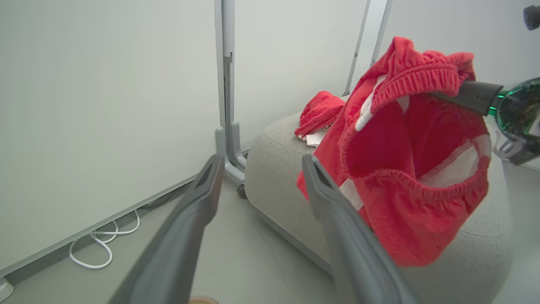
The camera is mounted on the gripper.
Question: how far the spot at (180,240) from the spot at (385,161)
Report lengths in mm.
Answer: 196 mm.

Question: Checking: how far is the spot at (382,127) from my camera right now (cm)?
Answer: 19.4 cm.

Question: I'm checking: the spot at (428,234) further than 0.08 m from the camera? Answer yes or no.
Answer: Yes.

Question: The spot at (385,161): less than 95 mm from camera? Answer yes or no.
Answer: No.

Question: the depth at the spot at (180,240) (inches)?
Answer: 2.5 in.

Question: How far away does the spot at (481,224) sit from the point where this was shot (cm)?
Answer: 30.4 cm.

